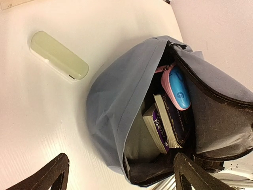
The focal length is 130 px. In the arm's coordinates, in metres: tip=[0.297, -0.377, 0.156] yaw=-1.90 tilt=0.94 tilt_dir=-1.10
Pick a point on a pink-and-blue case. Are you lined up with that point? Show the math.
Pink-and-blue case: pixel (176, 88)
Going straight down, the gripper lands at: (61, 135)
Offset right in the image ≈ 0.185 m
Offset up in the image ≈ 0.087 m
Image right, in the arm's axes = (cos(yaw), sin(yaw)) = (cos(-1.90), sin(-1.90)) = (-0.323, -0.946)
Image up, in the arm's axes = (-sin(yaw), cos(yaw)) = (0.946, -0.323)
Move = offset right × image right + offset up × image up = 0.185 × (-0.323, -0.946) + 0.087 × (0.946, -0.323) = (0.023, -0.203) m
Target = tip + move = (0.297, -0.377) + (0.023, -0.203) = (0.320, -0.580) m
Length of the move = √(0.023² + (-0.203)²) = 0.204 m
Lined up (within 0.02 m)? 0.204 ≥ 0.02, so no
